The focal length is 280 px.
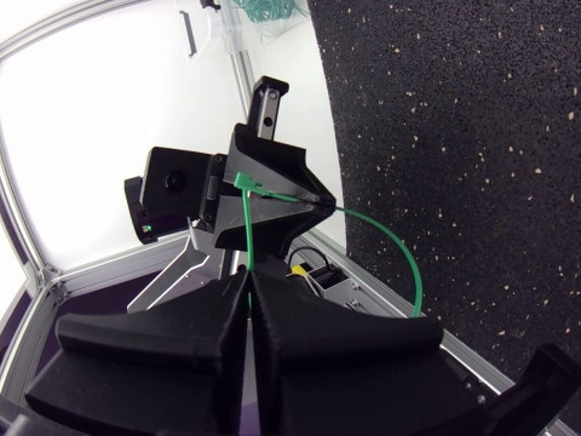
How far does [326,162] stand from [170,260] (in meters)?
0.52

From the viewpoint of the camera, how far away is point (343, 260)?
1.681ft

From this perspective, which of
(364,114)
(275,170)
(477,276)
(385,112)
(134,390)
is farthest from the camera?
(364,114)

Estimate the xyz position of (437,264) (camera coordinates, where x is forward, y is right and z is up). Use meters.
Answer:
(0.310, 0.187, -0.060)

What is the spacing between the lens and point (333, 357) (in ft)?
0.14

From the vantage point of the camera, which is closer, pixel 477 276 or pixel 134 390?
pixel 134 390

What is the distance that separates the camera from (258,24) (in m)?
0.34

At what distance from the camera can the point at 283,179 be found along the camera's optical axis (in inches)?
4.52

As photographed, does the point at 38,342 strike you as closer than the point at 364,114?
No

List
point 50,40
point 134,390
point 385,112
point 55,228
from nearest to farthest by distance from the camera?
point 134,390, point 385,112, point 50,40, point 55,228

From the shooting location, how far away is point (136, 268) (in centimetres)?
69.6

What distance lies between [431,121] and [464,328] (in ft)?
0.83

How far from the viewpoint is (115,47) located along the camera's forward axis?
504 millimetres

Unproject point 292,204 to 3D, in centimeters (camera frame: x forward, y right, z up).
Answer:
(10.7, 0.1, 0.5)

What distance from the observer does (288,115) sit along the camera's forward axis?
0.57m

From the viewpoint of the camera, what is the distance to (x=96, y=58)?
490mm

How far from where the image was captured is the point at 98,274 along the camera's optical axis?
0.65 m

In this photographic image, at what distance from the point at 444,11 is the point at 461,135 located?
0.396 feet

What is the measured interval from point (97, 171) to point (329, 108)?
60.5 centimetres

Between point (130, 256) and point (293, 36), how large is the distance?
2.259 ft

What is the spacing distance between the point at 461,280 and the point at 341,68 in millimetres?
315

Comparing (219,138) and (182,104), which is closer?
(182,104)

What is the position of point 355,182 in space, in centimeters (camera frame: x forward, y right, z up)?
(42.2, 10.2, 5.5)
